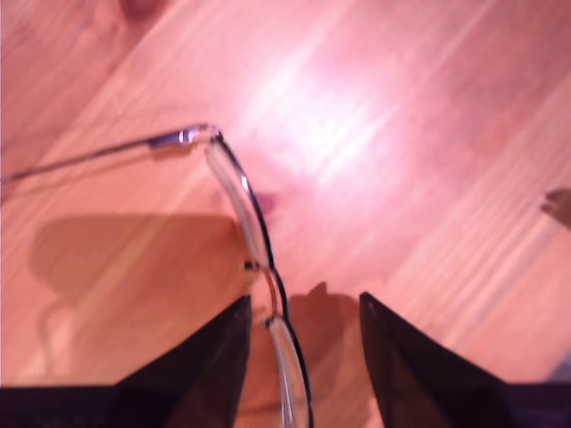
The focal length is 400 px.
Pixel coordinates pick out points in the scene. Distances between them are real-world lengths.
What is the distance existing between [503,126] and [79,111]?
0.178 metres

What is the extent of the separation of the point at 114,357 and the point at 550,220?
199 millimetres

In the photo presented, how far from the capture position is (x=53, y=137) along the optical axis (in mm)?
161

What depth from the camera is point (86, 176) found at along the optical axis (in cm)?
16.4

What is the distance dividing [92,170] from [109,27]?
0.057m

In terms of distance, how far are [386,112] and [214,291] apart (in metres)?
0.106

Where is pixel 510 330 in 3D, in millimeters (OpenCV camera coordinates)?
(100, 51, 185)

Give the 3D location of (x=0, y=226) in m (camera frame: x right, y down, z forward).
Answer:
(-0.117, 0.003, 0.162)

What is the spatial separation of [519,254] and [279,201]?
111mm

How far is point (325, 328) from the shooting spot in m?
0.177

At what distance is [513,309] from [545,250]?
31mm

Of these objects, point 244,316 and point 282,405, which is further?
point 282,405

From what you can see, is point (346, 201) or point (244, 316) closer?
point (244, 316)

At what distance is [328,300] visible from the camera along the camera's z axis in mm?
176

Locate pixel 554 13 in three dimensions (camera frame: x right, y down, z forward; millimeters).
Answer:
(115, -90, 176)

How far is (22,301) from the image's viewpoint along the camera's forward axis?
0.541ft

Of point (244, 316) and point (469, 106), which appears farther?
point (469, 106)

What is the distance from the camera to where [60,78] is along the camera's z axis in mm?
160

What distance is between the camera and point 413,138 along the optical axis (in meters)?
0.175

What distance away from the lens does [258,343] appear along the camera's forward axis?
0.175 m

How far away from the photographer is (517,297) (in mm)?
184
